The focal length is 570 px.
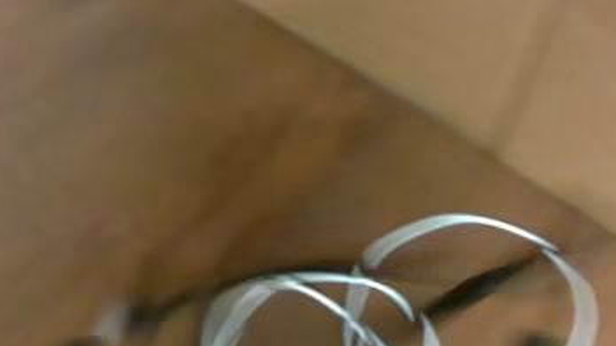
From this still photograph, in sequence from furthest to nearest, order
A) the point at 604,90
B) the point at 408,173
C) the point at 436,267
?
the point at 408,173 → the point at 436,267 → the point at 604,90

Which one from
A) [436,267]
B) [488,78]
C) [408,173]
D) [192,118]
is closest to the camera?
[488,78]

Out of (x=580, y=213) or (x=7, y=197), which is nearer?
(x=580, y=213)

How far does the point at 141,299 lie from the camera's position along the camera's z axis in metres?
0.315

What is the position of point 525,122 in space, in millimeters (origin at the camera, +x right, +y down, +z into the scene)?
(109, -26, 290)

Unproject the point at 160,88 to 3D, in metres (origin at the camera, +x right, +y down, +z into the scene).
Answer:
(-0.100, -0.057, 0.386)

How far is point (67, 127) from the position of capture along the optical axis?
378 mm

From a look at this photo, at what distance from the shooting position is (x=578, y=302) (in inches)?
11.47

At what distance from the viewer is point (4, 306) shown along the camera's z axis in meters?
0.321

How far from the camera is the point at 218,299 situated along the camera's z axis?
1.019 ft

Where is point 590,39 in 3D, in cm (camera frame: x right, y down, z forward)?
(10.9, -5.1, 22.2)

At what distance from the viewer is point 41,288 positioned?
32.4 centimetres

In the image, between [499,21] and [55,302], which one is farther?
[55,302]

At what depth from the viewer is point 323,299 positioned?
305 mm

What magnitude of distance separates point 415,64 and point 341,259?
116mm

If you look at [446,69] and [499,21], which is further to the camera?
[446,69]

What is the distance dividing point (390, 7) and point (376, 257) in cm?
13.3

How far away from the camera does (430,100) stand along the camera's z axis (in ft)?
1.110

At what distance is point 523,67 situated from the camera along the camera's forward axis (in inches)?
10.26

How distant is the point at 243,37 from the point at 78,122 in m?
0.126

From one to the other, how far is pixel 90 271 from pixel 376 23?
0.215m

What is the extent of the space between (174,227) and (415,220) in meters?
0.140
